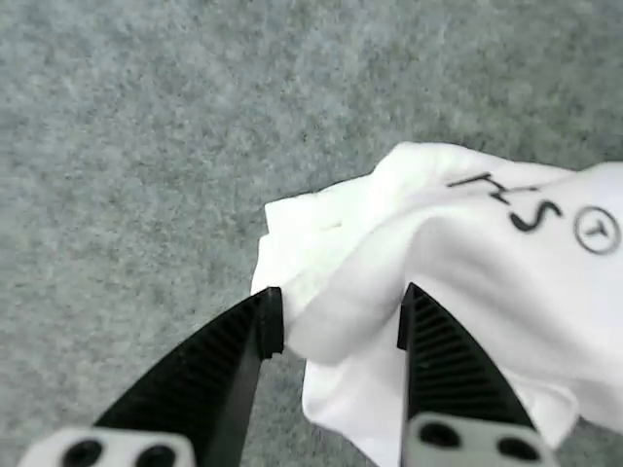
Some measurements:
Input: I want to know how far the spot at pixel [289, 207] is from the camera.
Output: roughly 14.5 centimetres
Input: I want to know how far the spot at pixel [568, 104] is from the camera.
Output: roughly 14.2 centimetres
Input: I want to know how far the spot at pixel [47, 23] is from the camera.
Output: roughly 13.6 centimetres
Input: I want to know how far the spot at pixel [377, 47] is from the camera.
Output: roughly 13.7 centimetres
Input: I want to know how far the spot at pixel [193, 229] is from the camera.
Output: roughly 14.9 centimetres
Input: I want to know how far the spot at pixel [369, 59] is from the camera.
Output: roughly 13.7 centimetres
